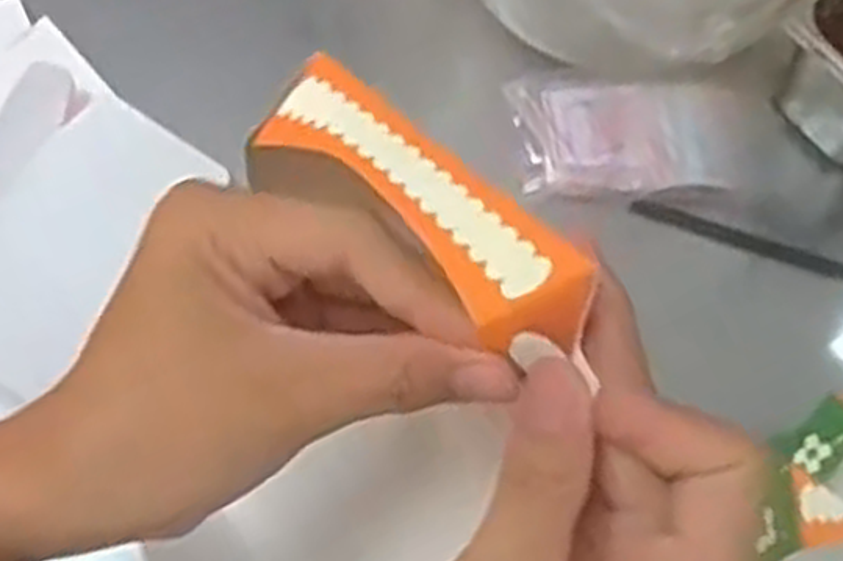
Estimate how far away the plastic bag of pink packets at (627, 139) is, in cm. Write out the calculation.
Endpoints: (514, 126), (751, 126)
Actual span ~ 14.7 cm
Span in pixels = 751 - 514 = 237 px
Focal length ~ 1200 px
Distance from the camera = focal length * actual span / span in pixels = 1200 * 14.7 / 237 = 74.4 cm
